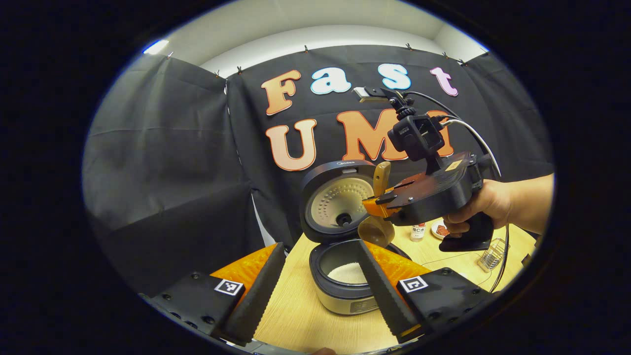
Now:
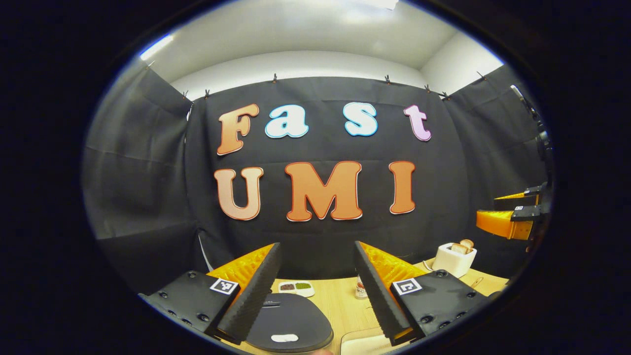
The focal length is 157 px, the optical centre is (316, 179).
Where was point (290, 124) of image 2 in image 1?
[333, 83]
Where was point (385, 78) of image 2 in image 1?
[407, 45]
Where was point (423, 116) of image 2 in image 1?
[447, 76]
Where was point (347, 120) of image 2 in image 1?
[383, 77]
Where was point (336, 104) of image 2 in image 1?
[370, 65]
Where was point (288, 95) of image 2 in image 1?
[324, 61]
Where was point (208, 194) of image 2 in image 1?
[259, 153]
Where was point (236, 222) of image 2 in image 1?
[291, 174]
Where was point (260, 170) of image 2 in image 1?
[313, 121]
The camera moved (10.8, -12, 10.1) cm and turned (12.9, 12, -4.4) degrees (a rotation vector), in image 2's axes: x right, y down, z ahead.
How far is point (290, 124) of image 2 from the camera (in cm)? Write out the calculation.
Same point in image 1: (333, 83)
Lens distortion: too large to triangulate
Estimated depth ≈ 76.1 cm
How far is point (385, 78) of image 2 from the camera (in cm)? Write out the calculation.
Same point in image 1: (407, 45)
Lens distortion: too large to triangulate
Estimated depth ≈ 78.1 cm
